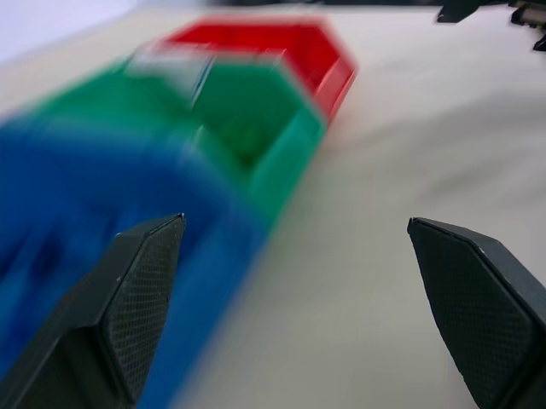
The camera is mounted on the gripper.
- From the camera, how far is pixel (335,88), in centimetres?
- ~29.5 cm.
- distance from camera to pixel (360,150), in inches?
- ~10.9 in.
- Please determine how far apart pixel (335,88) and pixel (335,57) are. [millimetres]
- ~63 mm.
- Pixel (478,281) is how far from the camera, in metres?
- ~0.069 m.
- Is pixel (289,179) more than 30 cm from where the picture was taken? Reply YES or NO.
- NO.
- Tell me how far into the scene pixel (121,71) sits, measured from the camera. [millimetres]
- ~252 mm.
